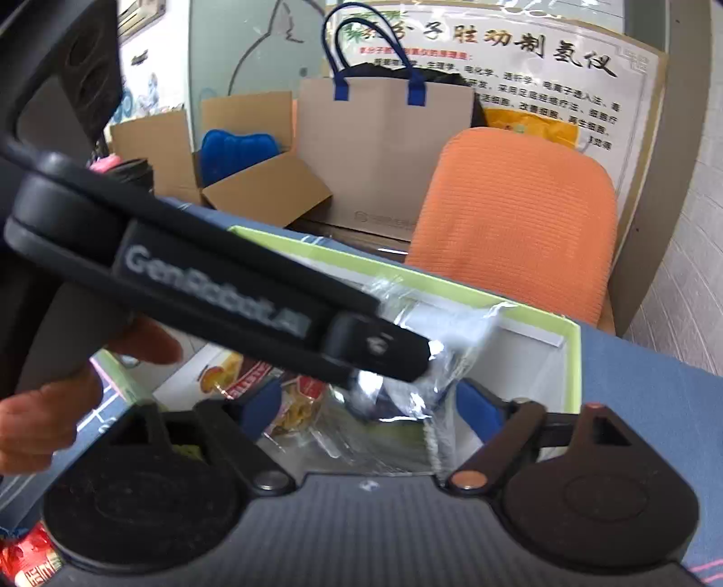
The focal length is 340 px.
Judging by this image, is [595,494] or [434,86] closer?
[595,494]

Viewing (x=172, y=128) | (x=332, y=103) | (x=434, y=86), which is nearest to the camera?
(x=172, y=128)

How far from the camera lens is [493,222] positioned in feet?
1.71

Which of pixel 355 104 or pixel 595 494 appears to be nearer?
pixel 595 494

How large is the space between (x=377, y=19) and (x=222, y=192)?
0.69 meters

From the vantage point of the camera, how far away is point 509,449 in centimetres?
6.6

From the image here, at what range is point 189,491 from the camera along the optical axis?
4.7 cm

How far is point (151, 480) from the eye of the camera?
0.05 meters

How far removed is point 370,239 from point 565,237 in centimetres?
43.2

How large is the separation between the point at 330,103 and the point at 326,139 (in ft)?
0.29

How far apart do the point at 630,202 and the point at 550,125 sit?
12.28 inches

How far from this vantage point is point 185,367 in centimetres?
24.5

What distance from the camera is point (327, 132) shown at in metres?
0.71

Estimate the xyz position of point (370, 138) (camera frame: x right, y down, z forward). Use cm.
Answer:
(-0.1, -36.9, 67.6)

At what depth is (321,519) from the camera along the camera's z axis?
4.6 cm

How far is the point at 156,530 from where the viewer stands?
0.04 metres

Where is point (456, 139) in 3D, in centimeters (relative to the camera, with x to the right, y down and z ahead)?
(14.9, -29.1, 52.2)

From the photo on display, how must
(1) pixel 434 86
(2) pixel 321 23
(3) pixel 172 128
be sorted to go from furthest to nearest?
(2) pixel 321 23 → (1) pixel 434 86 → (3) pixel 172 128

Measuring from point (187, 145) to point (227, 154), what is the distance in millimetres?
295

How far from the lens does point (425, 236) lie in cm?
57.0

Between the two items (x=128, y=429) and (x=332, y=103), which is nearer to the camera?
(x=128, y=429)

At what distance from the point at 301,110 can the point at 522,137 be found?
510 mm

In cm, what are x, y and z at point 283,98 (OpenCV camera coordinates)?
(-21.4, -50.9, 69.0)
